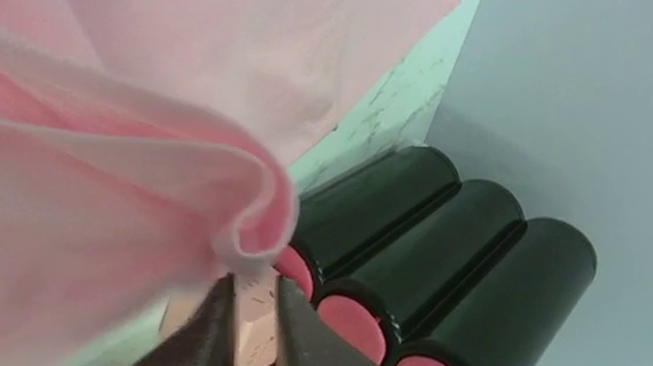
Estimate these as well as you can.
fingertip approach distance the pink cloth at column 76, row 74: 67 millimetres.
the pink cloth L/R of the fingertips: Left.
